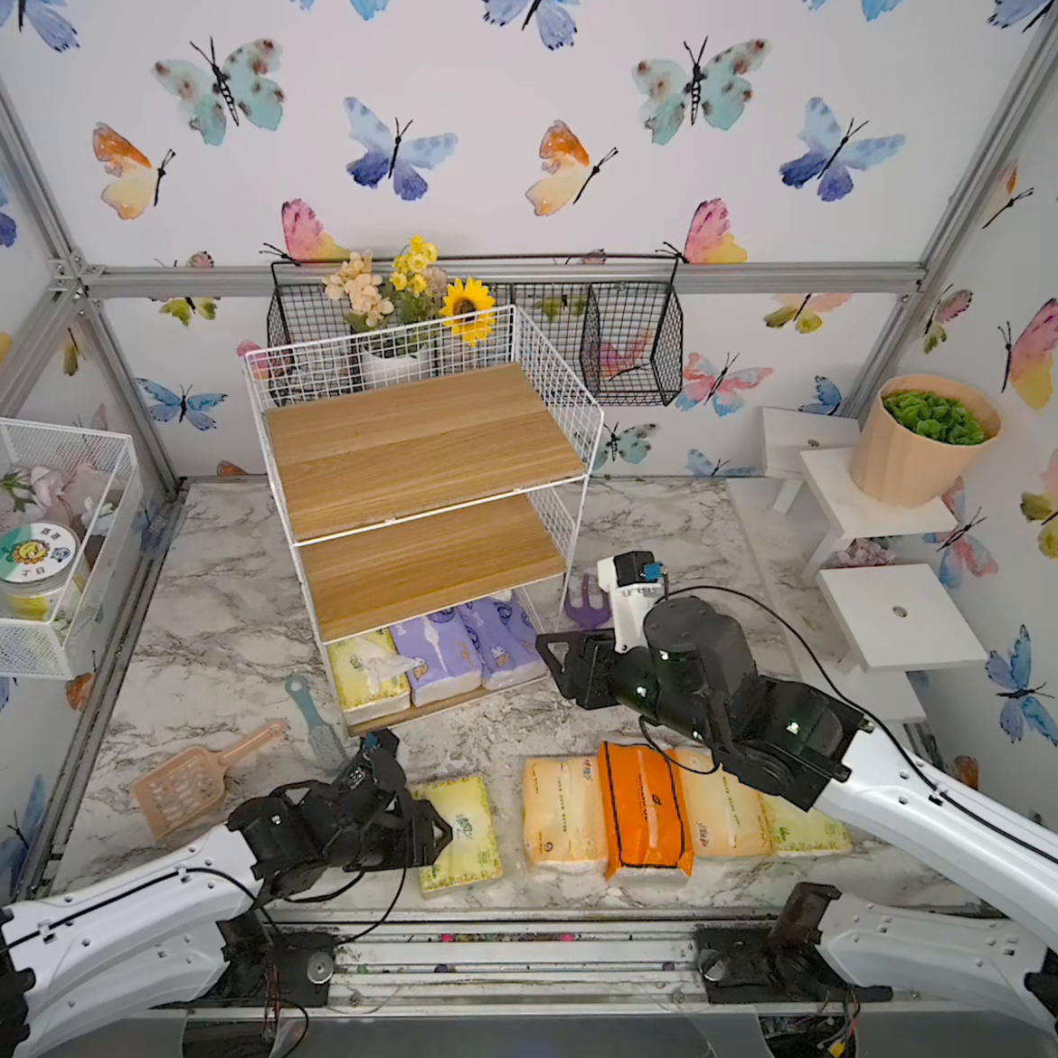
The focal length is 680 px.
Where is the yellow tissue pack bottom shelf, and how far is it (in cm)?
(370, 669), 90.9 cm
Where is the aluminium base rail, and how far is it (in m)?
(650, 972), 0.759 m
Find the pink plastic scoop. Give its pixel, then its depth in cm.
(191, 786), 88.8 cm
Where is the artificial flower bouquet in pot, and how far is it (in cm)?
(398, 307), 86.5 cm
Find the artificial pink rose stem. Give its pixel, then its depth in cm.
(81, 495), 80.0 cm
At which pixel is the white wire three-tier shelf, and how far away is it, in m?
(436, 468), 0.669 m
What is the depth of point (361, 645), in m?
0.94
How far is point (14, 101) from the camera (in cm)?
79.8
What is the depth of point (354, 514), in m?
0.63
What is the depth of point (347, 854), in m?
0.67
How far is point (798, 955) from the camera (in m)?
0.66
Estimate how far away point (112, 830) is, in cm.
86.0
